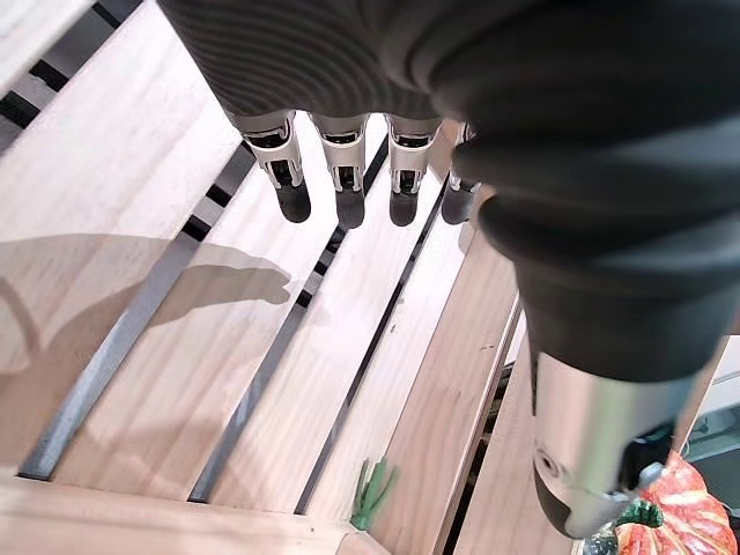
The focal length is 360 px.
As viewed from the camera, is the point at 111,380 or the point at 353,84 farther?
the point at 111,380

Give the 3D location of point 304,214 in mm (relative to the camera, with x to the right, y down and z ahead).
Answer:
(-31, -35, 152)

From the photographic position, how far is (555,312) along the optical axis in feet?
0.198

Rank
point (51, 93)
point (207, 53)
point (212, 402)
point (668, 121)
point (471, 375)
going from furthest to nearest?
point (471, 375) → point (212, 402) → point (51, 93) → point (207, 53) → point (668, 121)

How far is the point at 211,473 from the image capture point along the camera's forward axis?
0.657 feet

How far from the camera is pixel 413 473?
0.905 feet

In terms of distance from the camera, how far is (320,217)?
0.734ft

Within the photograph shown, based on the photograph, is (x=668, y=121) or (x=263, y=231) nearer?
(x=668, y=121)

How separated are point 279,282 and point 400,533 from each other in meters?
0.196

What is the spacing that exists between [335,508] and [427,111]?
0.267 meters

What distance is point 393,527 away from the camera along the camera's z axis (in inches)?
10.34

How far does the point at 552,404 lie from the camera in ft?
0.232

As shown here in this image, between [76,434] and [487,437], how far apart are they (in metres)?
0.234

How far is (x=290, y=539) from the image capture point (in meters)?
0.217

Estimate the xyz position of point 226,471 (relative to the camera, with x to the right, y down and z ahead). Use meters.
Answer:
(-0.085, 0.097, 0.206)

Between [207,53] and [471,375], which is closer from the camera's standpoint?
[207,53]

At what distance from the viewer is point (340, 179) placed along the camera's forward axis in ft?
0.471

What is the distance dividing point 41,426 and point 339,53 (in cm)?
17.8

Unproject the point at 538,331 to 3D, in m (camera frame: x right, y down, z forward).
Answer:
(0.029, 0.006, 0.066)

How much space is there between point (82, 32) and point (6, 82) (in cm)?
3.3

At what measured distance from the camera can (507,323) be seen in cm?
29.6

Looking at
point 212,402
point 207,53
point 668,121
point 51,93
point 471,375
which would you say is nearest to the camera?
point 668,121

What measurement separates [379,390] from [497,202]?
0.238 metres
